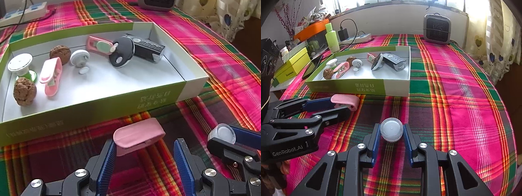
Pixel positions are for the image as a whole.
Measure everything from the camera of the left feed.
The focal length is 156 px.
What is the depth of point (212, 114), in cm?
18.1
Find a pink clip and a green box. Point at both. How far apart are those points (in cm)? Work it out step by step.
Pink clip: pixel (139, 134), depth ~ 12.0 cm
Green box: pixel (84, 113), depth ~ 12.3 cm
Difference across the image ~ 4.8 cm
Depth difference = 12.3 - 12.0 = 0.3 cm
Straight-line distance = sqrt(difference across the image**2 + depth difference**2) = sqrt(4.8**2 + 0.3**2) = 4.8 cm
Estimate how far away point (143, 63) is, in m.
0.22
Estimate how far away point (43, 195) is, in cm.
5.6
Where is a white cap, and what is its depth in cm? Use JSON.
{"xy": [222, 133], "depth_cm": 14.4}
